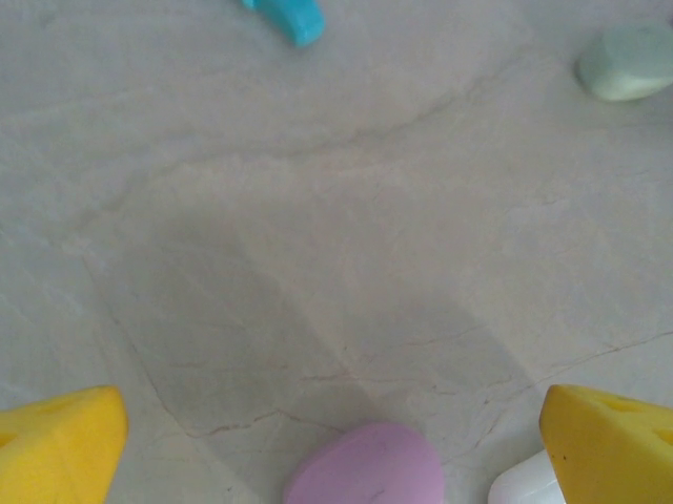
[request] Tell me the distance from the viewpoint to the white case seen at (521, 488). Tell me briefly.
[reply] I'd say 15.9 cm.
[request] Is the point at (330, 104) farther from the camera than the purple case seen at (363, 467), or is it the other way around? Tell me briefly.
[reply] The point at (330, 104) is deeper.
[request] Depth estimate for the point at (81, 330), please. Tell me briefly.
[reply] Roughly 16.2 cm from the viewpoint.
[request] If you measured straight from the purple case seen at (363, 467) to the white case seen at (521, 488) with a ruler, what would you get? Tell me briefly.
[reply] About 6.7 cm, straight-line.
[request] How much distance separates the camera from the point at (177, 129)? Tell me briefly.
[reply] 19.3 cm.
